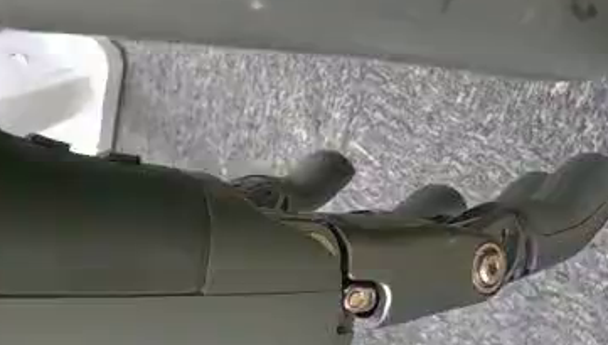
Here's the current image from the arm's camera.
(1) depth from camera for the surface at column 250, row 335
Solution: Somewhere near 0.245 m.
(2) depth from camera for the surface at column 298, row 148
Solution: Somewhere near 0.905 m.
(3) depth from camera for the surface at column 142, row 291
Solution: Somewhere near 0.225 m.
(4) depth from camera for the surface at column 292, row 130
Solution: Somewhere near 0.908 m.
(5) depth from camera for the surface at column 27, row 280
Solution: Somewhere near 0.210 m.
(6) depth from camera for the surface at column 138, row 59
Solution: Somewhere near 1.123 m.
